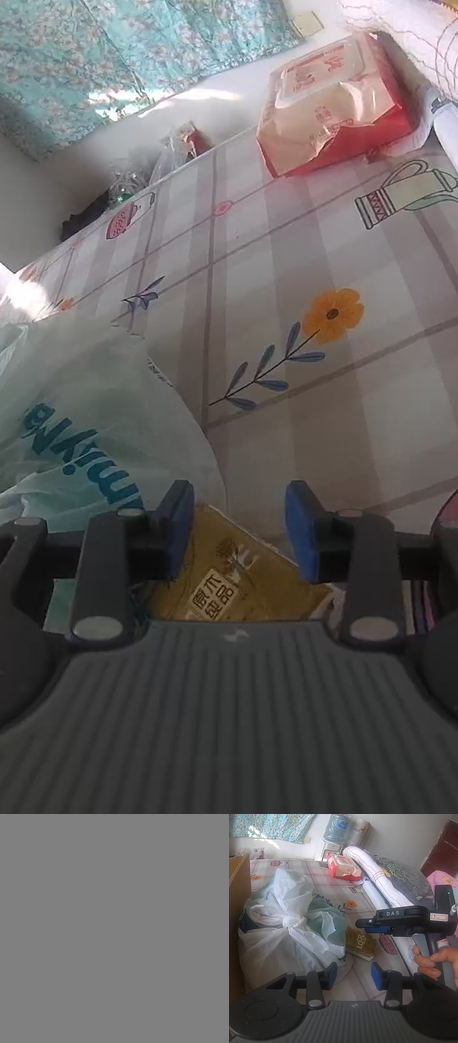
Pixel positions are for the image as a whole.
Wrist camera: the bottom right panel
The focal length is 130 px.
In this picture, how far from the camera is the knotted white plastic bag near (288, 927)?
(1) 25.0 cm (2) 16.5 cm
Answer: (2) 16.5 cm
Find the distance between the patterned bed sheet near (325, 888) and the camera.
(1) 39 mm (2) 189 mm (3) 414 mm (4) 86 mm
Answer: (3) 414 mm
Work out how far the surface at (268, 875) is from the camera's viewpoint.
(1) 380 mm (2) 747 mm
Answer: (1) 380 mm
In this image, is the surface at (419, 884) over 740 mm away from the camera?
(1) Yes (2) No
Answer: (2) No
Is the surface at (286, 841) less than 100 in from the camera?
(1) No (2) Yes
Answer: (2) Yes
